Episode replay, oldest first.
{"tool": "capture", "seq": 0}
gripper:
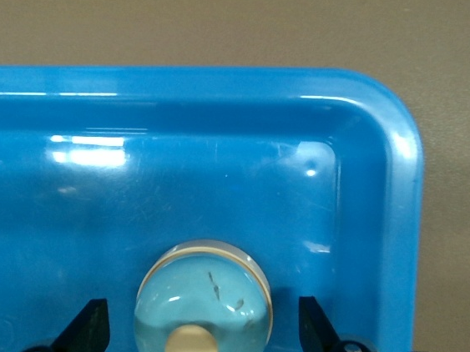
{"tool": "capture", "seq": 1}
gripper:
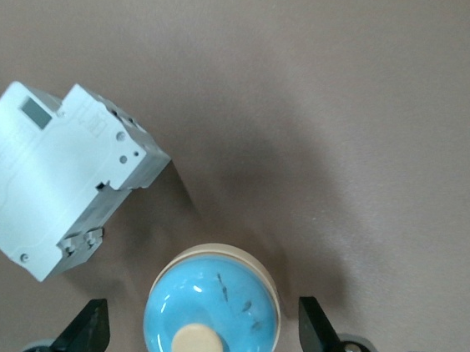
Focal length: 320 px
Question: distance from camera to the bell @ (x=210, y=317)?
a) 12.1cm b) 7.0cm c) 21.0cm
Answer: a)

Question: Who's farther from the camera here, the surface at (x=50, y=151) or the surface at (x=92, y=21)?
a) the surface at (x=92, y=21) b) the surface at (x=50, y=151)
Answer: a)

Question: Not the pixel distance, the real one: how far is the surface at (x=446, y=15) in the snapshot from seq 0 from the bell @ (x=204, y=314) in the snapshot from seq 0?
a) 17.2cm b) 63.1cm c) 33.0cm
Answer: a)

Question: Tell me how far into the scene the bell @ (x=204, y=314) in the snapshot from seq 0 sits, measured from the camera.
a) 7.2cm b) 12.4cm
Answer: b)

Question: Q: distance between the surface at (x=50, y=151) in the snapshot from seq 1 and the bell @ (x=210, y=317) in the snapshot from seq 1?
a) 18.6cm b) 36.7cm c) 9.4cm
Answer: c)

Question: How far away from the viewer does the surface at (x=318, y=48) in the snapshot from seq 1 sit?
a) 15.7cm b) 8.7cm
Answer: a)

